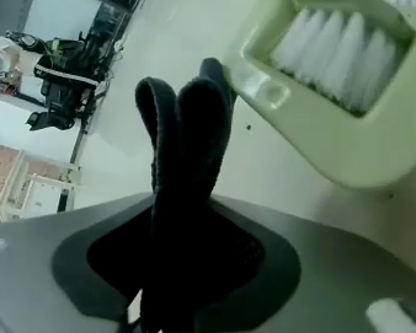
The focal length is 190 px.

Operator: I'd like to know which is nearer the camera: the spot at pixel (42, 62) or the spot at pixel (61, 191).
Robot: The spot at pixel (42, 62).
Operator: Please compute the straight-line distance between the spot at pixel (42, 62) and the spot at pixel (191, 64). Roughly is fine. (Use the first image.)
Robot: ~1.7 m.
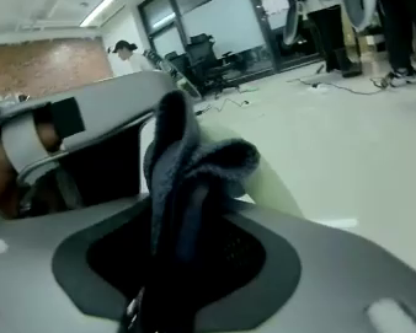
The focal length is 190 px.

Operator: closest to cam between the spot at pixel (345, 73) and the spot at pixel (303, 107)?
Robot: The spot at pixel (303, 107).
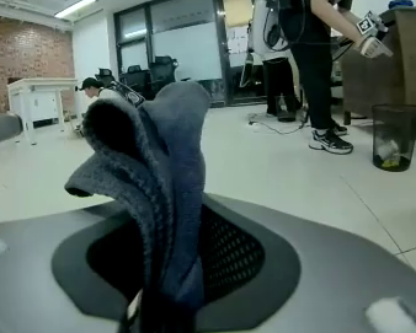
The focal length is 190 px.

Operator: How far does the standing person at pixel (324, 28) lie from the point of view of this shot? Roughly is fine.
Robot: ~0.8 m.
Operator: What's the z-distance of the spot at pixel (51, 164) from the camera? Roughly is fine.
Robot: ~1.1 m.
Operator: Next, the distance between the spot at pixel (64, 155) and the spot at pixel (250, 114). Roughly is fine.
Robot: ~2.1 m.
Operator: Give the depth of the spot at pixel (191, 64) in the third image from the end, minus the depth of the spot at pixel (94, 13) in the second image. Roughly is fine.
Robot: -2.1 m.
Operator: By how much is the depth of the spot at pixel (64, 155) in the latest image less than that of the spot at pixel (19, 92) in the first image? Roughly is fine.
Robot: 1.1 m.
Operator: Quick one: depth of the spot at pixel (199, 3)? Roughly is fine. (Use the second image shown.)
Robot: ~2.6 m.
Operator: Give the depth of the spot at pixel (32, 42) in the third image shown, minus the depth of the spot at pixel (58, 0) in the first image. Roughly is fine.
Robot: 0.8 m.
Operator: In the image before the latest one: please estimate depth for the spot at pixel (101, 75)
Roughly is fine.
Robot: ~3.7 m.
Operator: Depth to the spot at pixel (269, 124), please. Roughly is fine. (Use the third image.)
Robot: ~1.7 m.
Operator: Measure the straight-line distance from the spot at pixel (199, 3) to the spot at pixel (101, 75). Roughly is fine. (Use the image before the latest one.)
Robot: ~2.9 m.
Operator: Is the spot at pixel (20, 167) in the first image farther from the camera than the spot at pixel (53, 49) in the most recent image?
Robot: No.
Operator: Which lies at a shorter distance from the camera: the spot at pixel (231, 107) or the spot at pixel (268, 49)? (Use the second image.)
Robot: The spot at pixel (231, 107).
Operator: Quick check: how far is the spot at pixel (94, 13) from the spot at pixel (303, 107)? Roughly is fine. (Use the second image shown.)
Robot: ~4.0 m.
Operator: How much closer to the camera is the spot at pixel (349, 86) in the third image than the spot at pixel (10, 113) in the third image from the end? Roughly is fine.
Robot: 1.2 m.
